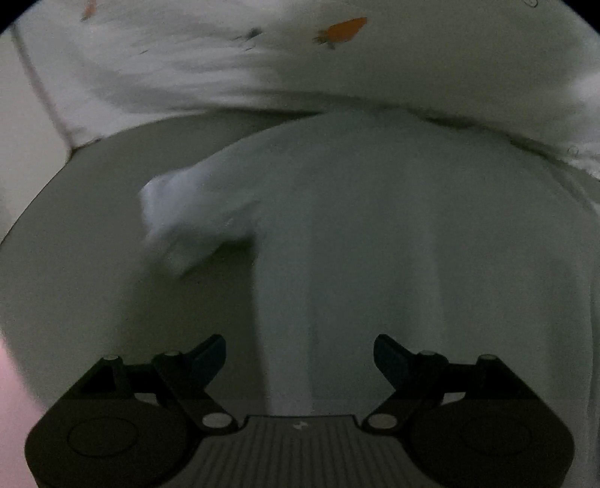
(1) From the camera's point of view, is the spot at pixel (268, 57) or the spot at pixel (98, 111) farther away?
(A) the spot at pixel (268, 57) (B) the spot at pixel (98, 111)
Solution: B
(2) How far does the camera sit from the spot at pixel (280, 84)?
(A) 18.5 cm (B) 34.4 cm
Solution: B
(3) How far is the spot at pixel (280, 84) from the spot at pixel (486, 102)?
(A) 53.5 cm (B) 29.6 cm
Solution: B
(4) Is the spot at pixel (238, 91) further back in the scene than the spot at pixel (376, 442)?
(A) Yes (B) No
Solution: A
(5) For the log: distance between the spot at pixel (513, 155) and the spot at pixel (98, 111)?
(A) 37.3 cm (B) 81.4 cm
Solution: B
